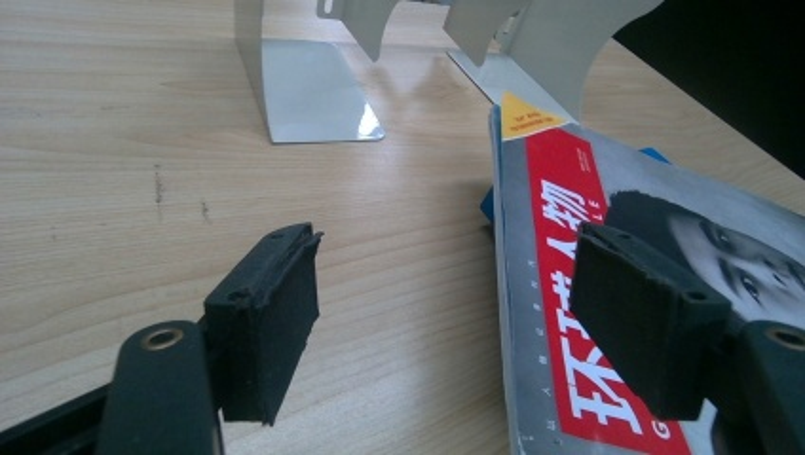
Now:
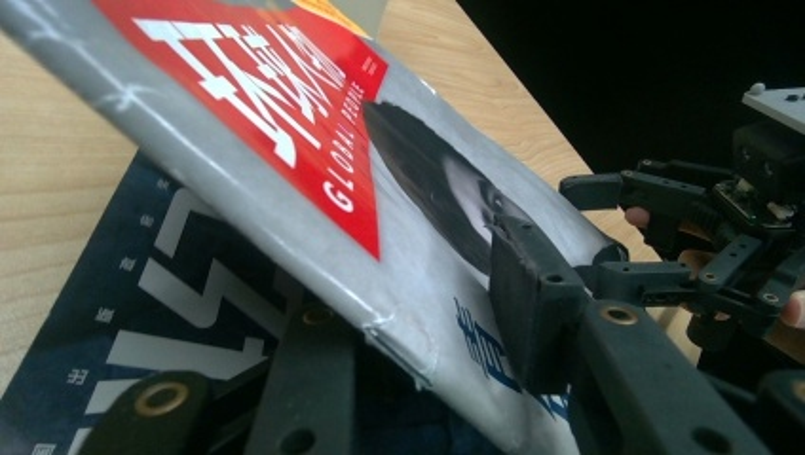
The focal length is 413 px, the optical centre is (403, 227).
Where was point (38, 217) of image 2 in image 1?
[433, 241]
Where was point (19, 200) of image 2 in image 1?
[423, 233]
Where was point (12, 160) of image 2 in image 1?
[413, 212]
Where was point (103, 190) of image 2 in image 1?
[454, 226]
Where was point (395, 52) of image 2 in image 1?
[589, 106]
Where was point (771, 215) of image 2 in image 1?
out of view
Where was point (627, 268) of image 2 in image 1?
moved
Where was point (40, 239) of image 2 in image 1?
[438, 254]
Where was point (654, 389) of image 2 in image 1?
on the gripper
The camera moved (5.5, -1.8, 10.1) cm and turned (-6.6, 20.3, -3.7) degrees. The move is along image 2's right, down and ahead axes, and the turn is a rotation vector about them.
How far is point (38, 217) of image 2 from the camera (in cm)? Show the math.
Match in image 1: (433, 241)
Lens distortion: small
Without the rotation = (433, 241) rotated by (6.6, -20.3, 3.7) degrees = (284, 190)
Shift in x = 284 - 38 = 246 px
Pixels from centre = 284 - 403 = -119 px
Depth = (focal length * move right - pixels from centre * move ahead) / shift = (413 * 5.5 - (-119) * 10.1) / 246 = (2271.5 - (-1201.9)) / 246 = 3473.4 / 246 = 14.1 cm
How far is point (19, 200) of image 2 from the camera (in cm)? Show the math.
Match in image 1: (423, 233)
Lens distortion: small
Without the rotation = (423, 233) rotated by (6.6, -20.3, 3.7) degrees = (273, 180)
Shift in x = 273 - 19 = 254 px
Pixels from centre = 273 - 403 = -130 px
Depth = (focal length * move right - pixels from centre * move ahead) / shift = (413 * 5.5 - (-130) * 10.1) / 254 = (2271.5 - (-1313)) / 254 = 3584.5 / 254 = 14.1 cm
